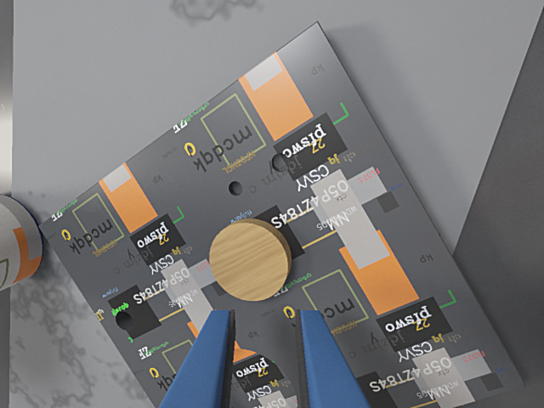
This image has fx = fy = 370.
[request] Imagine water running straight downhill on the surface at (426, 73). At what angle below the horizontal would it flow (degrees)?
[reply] 0°
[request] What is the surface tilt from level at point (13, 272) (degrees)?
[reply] 90°
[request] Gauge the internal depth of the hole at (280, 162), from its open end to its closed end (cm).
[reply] 0.3 centimetres
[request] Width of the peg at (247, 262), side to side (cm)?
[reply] 3.5 centimetres
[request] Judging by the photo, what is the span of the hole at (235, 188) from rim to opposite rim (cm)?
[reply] 0.6 centimetres
